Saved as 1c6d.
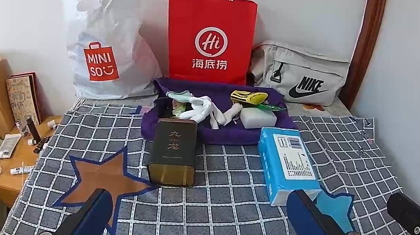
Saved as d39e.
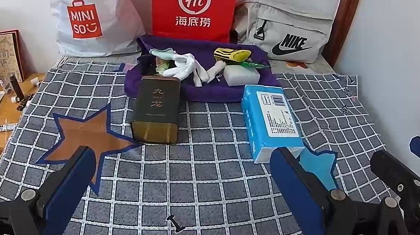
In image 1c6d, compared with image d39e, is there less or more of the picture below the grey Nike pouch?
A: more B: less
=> B
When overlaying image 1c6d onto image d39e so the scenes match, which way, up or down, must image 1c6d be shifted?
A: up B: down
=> A
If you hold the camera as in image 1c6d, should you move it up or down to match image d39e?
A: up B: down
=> B
